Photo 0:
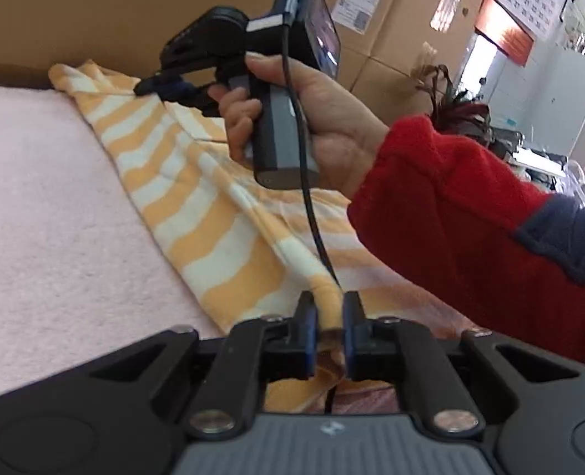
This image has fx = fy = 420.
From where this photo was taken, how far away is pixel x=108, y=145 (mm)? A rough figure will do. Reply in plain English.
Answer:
329 mm.
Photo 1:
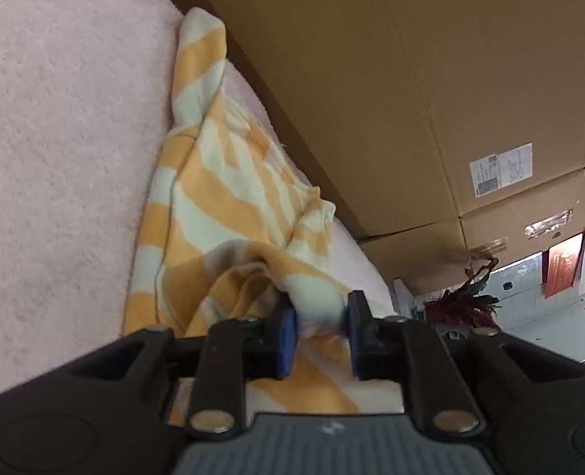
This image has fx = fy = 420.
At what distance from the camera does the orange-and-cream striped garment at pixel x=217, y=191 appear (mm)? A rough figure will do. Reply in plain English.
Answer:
About 234 mm.
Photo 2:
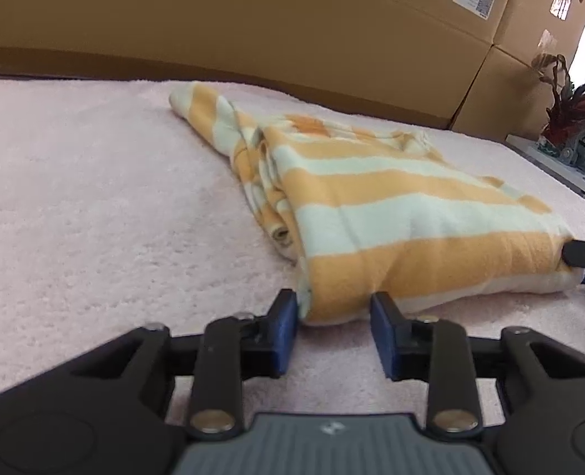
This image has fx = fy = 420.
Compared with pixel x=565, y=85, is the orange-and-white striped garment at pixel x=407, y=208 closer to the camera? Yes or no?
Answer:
yes
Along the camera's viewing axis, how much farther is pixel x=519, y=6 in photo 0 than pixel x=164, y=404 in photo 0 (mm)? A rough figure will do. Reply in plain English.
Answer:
Approximately 747 mm.
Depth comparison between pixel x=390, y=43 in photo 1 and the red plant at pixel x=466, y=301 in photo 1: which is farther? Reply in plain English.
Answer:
The more distant is the red plant at pixel x=466, y=301 in photo 1.
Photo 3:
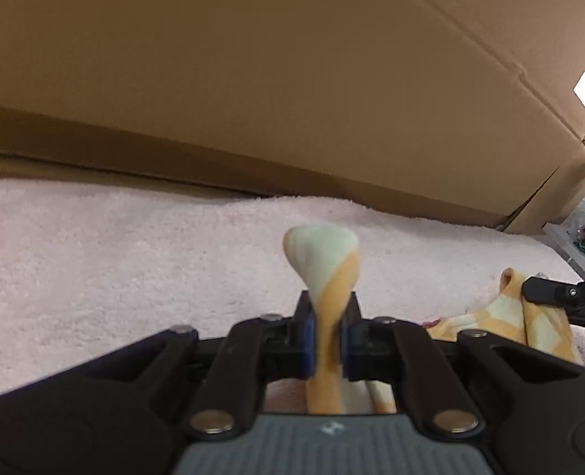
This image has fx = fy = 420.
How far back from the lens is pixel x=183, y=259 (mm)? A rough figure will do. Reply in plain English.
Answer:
Its depth is about 183 mm.
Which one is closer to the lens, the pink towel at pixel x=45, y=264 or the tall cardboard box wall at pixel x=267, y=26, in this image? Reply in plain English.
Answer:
That would be the pink towel.
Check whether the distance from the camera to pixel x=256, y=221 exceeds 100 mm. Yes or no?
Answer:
yes
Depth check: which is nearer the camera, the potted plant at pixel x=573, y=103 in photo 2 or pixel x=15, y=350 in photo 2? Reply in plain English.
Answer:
It's pixel x=15, y=350 in photo 2.
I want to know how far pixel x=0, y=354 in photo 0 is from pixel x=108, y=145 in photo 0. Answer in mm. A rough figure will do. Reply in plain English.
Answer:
I get 233 mm.
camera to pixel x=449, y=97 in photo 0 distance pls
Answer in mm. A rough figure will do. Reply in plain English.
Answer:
800 mm, roughly.
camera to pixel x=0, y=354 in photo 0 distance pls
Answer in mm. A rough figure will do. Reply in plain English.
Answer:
Its depth is about 137 mm.
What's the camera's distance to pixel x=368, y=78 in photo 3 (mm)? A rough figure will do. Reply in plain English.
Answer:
That's 242 mm.
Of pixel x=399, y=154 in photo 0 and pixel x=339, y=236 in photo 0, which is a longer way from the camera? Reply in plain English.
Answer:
Farther: pixel x=339, y=236 in photo 0
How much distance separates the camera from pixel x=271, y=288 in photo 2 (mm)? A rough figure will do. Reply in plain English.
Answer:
About 186 mm from the camera.
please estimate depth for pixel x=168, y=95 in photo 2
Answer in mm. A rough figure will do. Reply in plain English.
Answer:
352 mm.
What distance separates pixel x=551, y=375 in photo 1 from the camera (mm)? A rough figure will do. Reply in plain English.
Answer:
Pixel x=551, y=375 in photo 1 sits about 71 mm away.
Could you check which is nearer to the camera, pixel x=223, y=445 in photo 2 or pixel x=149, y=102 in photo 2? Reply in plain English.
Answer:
Looks like pixel x=223, y=445 in photo 2.
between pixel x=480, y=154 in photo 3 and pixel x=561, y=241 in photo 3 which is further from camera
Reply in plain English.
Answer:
Farther: pixel x=561, y=241 in photo 3
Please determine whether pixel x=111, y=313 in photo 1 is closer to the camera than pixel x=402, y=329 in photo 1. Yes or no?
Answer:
no
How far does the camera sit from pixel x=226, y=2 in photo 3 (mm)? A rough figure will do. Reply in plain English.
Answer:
I'd say 176 mm.
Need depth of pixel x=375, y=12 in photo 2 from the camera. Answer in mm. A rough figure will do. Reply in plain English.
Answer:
Its depth is about 442 mm.
